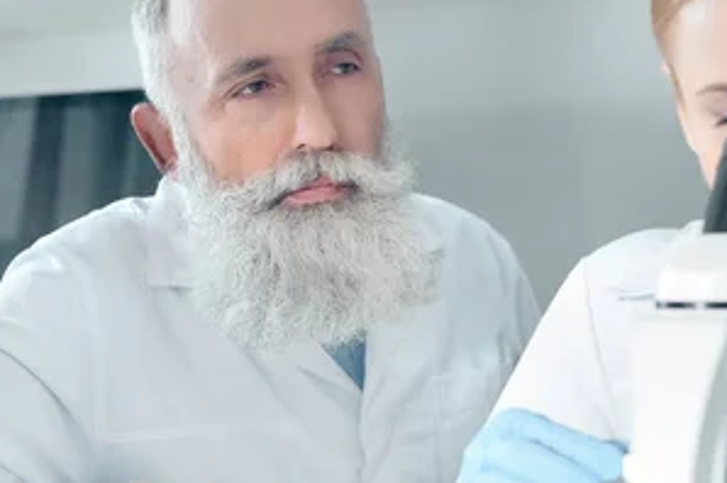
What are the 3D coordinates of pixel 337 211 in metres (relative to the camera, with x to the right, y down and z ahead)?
(-0.02, -0.03, 1.41)

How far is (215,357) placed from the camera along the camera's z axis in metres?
1.41

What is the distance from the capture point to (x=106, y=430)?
4.45 feet

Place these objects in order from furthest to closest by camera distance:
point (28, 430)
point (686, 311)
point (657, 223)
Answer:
point (657, 223)
point (28, 430)
point (686, 311)

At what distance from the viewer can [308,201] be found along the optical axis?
142 centimetres

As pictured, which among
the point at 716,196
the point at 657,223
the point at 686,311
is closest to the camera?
the point at 686,311

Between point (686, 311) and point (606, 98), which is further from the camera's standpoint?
point (606, 98)

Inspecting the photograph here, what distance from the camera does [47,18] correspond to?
2.96 metres

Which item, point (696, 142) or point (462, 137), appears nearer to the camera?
point (696, 142)

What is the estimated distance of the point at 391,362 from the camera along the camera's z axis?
140 centimetres

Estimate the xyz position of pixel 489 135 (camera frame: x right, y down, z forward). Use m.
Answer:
(0.21, -0.18, 2.63)

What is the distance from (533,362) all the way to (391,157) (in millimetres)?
425

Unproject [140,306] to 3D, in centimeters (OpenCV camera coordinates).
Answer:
(-20, 6, 141)

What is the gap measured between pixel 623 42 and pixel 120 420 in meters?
1.38

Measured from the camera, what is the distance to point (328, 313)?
4.61ft

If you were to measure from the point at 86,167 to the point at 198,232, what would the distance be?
1479mm

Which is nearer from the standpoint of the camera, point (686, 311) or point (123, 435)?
point (686, 311)

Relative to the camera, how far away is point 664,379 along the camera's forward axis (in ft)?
1.79

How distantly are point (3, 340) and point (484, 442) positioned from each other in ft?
2.01

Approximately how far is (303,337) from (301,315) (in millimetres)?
22

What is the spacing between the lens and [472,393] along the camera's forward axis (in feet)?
4.59

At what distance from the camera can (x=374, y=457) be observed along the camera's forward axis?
1.36 m

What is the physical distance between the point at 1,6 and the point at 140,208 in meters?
1.44
